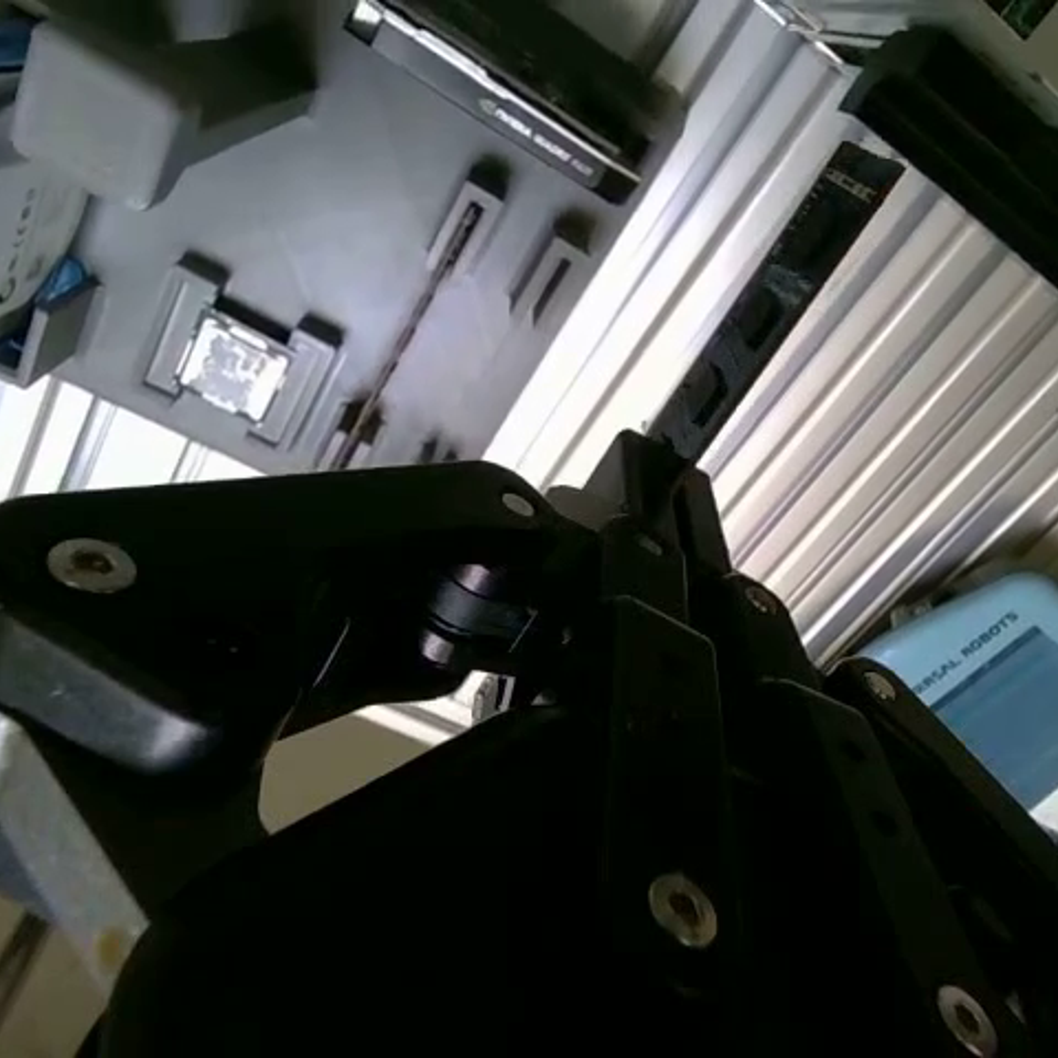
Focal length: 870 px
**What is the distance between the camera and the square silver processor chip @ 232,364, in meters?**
0.336 m

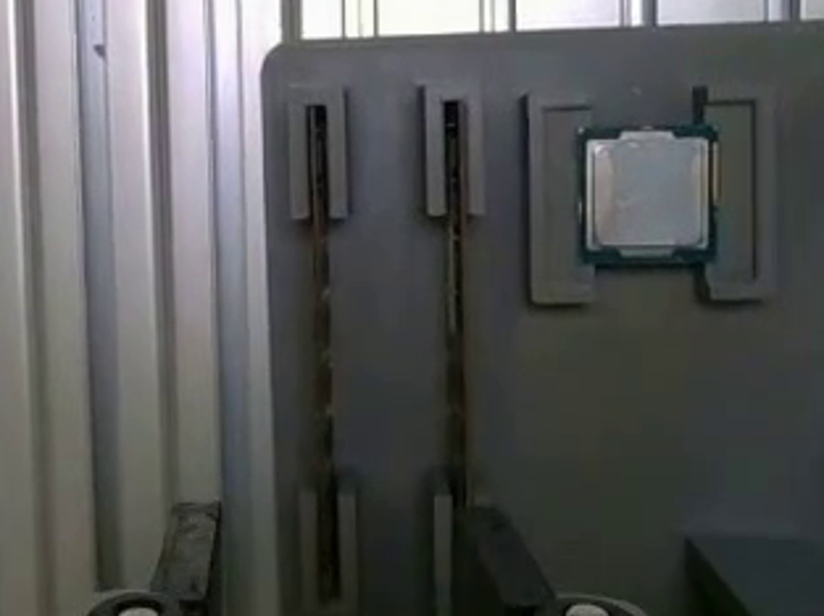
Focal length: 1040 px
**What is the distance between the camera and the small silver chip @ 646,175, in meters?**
0.276 m

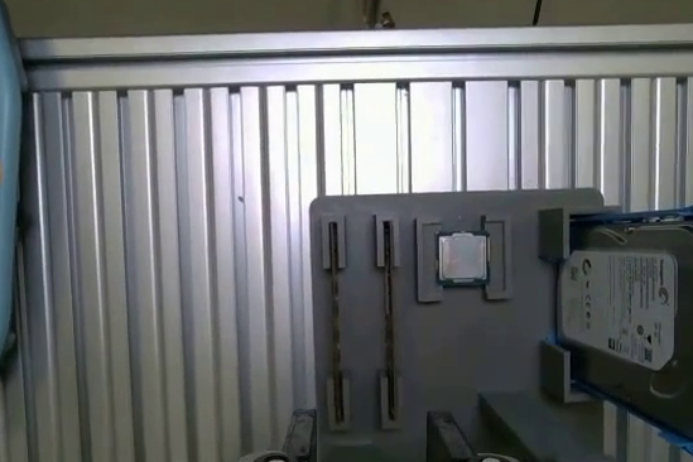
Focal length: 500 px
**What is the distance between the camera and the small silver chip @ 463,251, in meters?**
0.337 m

